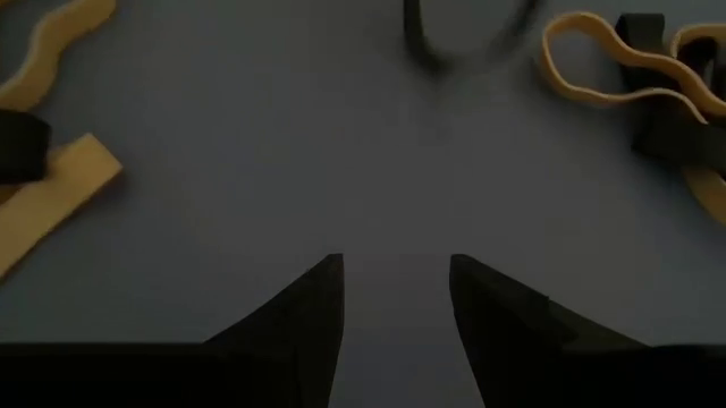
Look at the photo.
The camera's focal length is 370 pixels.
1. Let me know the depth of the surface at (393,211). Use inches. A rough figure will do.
6 inches
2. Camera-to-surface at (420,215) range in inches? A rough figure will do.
6 inches
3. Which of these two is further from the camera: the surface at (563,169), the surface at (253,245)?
the surface at (563,169)
